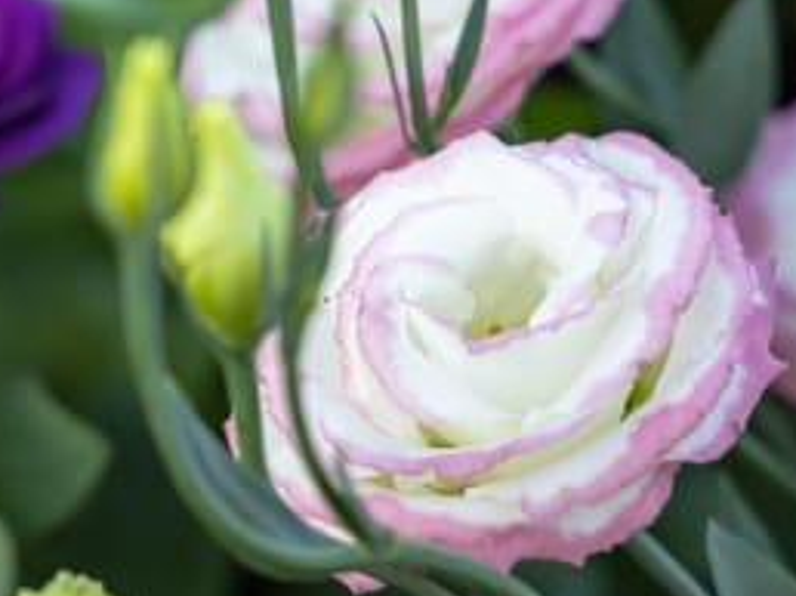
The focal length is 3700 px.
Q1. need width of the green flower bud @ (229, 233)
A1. 1.5 centimeters

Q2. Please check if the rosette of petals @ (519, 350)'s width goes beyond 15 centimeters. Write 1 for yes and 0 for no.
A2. 0

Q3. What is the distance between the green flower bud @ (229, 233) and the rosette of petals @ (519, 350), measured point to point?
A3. 5.9 centimeters

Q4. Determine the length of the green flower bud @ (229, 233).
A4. 2.9 centimeters

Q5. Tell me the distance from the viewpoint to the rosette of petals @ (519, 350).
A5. 48.1 centimeters

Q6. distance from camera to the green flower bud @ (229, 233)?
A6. 43.9 centimeters

